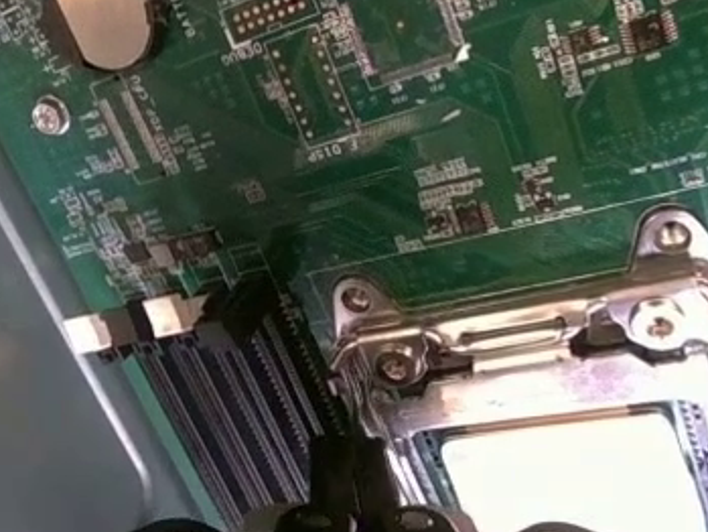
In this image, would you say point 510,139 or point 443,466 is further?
point 443,466

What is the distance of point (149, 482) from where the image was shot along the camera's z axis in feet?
0.620

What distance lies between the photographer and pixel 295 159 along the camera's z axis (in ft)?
0.475

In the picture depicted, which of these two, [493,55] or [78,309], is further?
[78,309]

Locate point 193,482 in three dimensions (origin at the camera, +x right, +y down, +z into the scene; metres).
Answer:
(-0.039, 0.052, 0.194)

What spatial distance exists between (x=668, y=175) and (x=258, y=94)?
6.9cm

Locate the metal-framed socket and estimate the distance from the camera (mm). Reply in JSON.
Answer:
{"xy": [514, 348], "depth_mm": 144}

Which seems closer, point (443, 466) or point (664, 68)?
point (664, 68)

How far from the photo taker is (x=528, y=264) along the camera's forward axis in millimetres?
143

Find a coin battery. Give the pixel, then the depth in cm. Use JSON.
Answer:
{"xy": [108, 9], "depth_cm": 13.4}

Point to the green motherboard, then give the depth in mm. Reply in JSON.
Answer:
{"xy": [451, 41], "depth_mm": 127}

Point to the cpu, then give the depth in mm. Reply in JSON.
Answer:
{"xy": [589, 480], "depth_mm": 151}

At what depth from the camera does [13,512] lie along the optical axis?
15.2cm

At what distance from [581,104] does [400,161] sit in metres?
0.031

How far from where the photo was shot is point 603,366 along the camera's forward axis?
0.139 meters

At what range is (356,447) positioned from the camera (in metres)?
0.139

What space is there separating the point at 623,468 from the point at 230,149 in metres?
0.091

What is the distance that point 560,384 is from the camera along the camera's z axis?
0.143 m

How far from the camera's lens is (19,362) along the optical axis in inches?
6.31

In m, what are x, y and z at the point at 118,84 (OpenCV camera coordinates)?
(-0.045, -0.035, 0.147)

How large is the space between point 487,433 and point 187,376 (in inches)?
2.52
